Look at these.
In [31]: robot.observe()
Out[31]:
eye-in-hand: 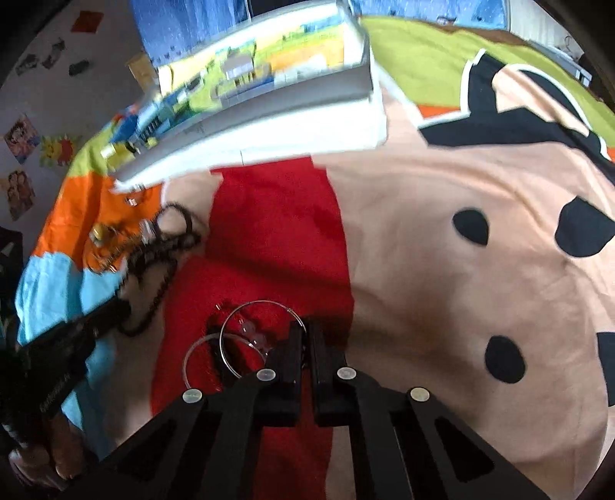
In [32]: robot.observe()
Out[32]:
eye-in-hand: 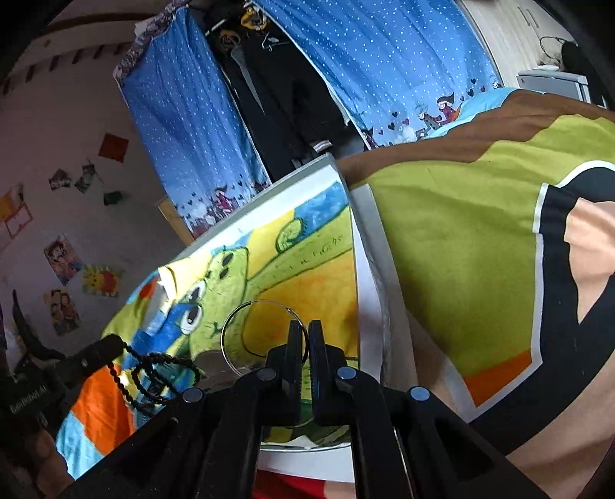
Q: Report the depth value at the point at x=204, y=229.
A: around 47.8 in
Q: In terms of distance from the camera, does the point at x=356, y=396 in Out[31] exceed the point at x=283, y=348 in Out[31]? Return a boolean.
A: false
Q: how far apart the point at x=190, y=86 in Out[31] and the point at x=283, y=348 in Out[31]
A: around 15.5 in
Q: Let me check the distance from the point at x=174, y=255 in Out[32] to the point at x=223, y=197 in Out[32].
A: around 59.6 in
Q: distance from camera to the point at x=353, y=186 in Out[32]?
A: around 9.7 in
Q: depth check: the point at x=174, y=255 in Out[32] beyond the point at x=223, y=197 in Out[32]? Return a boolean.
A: true
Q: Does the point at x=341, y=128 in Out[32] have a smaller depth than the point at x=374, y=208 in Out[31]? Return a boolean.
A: false
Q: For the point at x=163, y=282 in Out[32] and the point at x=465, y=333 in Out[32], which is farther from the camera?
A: the point at x=163, y=282 in Out[32]
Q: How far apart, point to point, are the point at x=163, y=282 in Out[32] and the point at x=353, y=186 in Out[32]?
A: around 13.3 in
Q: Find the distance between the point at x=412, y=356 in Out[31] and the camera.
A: around 3.8 in
